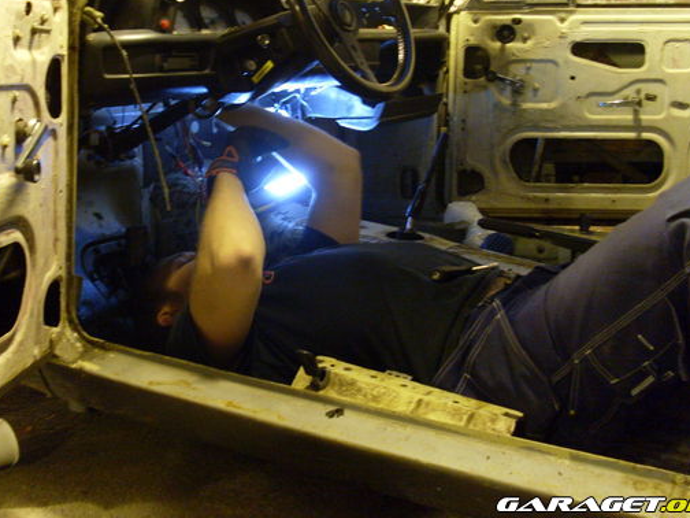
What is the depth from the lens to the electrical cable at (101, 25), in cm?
163.0
